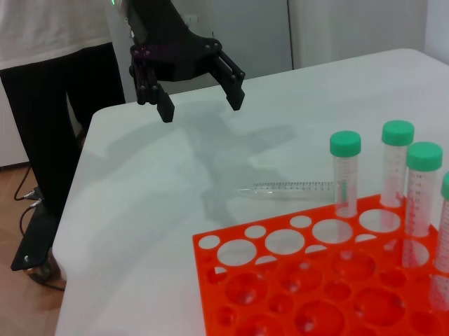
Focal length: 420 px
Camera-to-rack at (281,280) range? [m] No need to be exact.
0.29 m
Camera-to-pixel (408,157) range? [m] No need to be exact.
0.27 m
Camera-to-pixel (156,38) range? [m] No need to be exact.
0.41 m
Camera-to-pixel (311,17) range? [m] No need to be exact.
1.61 m
